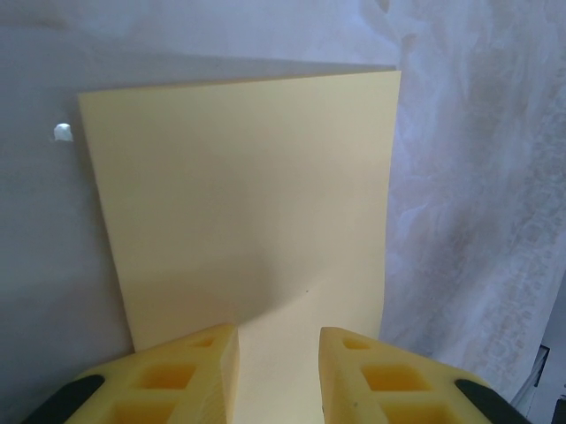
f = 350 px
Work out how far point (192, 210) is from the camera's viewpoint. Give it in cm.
about 7.6 cm

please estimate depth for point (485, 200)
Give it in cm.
about 19.8 cm

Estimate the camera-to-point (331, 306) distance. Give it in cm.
about 11.9 cm

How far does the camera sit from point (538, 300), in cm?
about 40.8 cm

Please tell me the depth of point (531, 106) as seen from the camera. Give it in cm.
about 20.9 cm

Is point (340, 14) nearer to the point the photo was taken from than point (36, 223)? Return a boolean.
false

